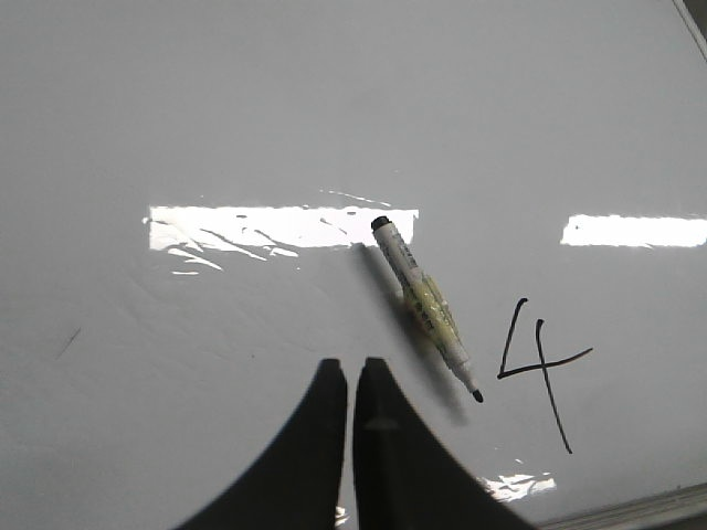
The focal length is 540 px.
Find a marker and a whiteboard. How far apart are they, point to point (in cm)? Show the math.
Marker: pixel (423, 297), depth ≈ 33.9 cm
Whiteboard: pixel (484, 122), depth ≈ 44.6 cm
Gap across the image ≈ 14.7 cm
Depth gap = 44.6 − 33.9 = 10.7 cm
Distance = √(gap across the image² + depth gap²) = √(14.7² + 10.7²) = 18.2 cm
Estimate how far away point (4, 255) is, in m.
0.282
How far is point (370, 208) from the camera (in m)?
0.379
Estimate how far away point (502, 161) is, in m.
0.436
